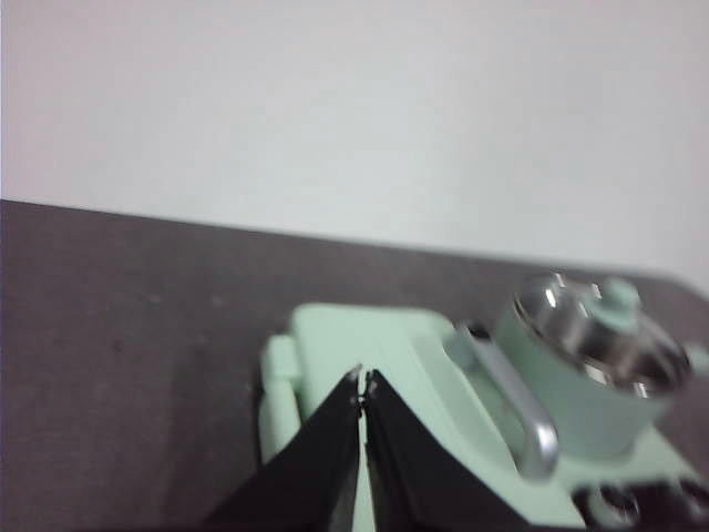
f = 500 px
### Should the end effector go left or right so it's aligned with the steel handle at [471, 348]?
Confirmed: right.

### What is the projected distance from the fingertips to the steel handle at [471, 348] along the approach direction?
Roughly 25.9cm.

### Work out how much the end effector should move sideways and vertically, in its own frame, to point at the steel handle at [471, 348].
The gripper should go 8.8cm right and 13.7cm down.

